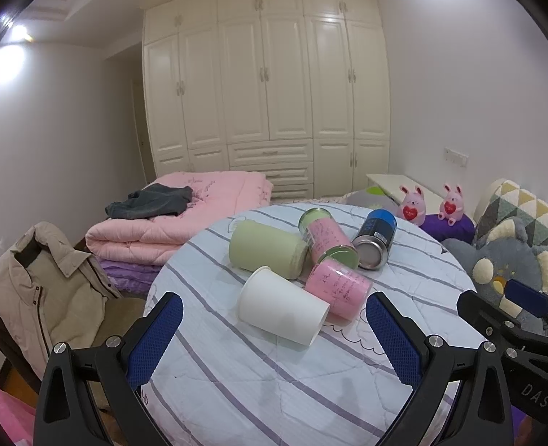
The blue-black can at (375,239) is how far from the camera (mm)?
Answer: In camera coordinates, the blue-black can at (375,239) has a depth of 308 mm.
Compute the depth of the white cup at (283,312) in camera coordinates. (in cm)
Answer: The distance between the lens and the white cup at (283,312) is 21.1 cm.
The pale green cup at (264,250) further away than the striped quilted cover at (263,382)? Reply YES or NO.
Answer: YES
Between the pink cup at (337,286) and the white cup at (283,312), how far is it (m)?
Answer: The distance separating the white cup at (283,312) and the pink cup at (337,286) is roughly 0.069 m.
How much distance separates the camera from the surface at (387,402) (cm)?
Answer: In this image, the depth of the surface at (387,402) is roughly 14.0 cm.
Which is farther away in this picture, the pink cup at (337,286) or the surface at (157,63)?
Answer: Depth comparison of the pink cup at (337,286) and the surface at (157,63): the farther is the surface at (157,63).
